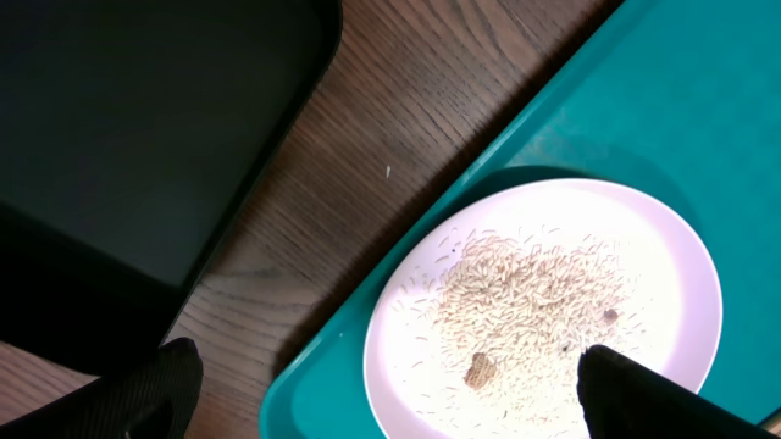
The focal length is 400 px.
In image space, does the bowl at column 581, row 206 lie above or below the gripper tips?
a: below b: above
b
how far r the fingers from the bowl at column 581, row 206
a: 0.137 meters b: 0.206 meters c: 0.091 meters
a
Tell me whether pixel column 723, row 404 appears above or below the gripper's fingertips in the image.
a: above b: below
b
